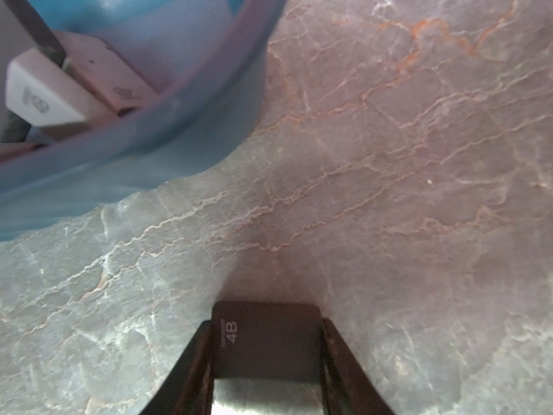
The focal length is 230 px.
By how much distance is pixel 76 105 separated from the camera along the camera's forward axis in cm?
6.6

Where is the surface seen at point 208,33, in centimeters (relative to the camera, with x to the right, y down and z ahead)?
(-3.2, -7.5, 10.5)

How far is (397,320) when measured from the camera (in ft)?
0.331

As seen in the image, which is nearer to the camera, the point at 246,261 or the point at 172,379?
the point at 172,379

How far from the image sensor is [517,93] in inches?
4.21

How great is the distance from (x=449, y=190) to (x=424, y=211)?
14mm

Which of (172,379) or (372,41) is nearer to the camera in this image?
(172,379)

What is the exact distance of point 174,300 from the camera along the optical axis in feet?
0.332

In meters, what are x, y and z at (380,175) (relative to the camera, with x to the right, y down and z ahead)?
(0.046, -0.013, 0.105)

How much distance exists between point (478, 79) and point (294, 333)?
131 mm

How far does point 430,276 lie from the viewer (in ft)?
0.335

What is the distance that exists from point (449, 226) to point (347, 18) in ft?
0.326

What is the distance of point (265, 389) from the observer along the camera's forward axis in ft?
0.325

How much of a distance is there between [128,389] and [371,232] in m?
0.123

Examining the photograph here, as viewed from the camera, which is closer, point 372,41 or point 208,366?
point 208,366

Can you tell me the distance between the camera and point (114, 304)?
10.1cm

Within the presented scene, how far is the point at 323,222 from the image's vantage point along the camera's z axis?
103 millimetres

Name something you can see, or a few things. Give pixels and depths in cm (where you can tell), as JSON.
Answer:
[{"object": "eraser", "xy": [265, 344], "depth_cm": 9.0}, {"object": "storage box", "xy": [119, 144]}]
